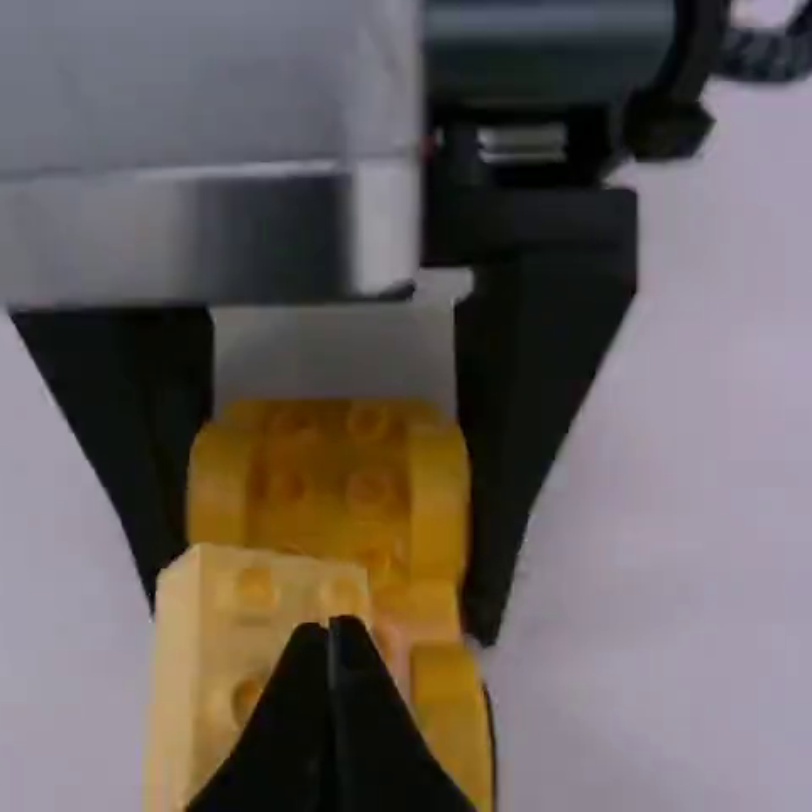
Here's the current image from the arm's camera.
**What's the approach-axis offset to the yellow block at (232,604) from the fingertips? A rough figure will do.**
Around 9 mm

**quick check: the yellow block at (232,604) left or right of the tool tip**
Left

